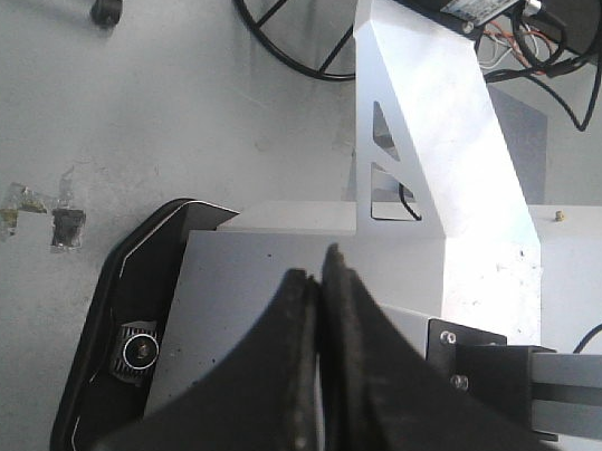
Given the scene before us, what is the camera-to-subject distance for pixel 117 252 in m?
0.983

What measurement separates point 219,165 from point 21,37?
0.437 meters

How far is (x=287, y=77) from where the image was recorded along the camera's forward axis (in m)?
1.313

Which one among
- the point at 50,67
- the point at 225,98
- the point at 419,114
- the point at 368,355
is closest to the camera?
the point at 368,355

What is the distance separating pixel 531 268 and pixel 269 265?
31.9 cm

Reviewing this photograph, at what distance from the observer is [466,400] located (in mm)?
71

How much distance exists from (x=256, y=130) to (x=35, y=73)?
45.1 cm

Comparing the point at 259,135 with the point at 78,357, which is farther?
the point at 259,135

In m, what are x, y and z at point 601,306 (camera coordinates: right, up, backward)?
(0.281, -0.076, -0.513)

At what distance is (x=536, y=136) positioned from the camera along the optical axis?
5.747 feet

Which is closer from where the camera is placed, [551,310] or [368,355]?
[368,355]

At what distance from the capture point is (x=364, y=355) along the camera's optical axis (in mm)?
86

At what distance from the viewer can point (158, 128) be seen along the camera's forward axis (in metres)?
1.129

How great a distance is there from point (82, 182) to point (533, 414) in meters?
0.922

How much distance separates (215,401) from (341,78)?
54.10 inches

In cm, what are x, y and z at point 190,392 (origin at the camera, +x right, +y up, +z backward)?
(-1.5, -2.2, -7.6)

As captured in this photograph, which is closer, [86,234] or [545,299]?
[545,299]

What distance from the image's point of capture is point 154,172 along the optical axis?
1110 mm

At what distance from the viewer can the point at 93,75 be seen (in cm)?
108.2

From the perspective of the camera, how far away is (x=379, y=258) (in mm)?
578

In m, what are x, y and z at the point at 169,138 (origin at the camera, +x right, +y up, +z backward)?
(-0.273, 0.180, -1.138)

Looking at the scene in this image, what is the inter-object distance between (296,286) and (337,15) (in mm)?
1426

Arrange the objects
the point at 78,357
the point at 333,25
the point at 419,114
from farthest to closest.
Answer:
the point at 333,25 > the point at 78,357 > the point at 419,114
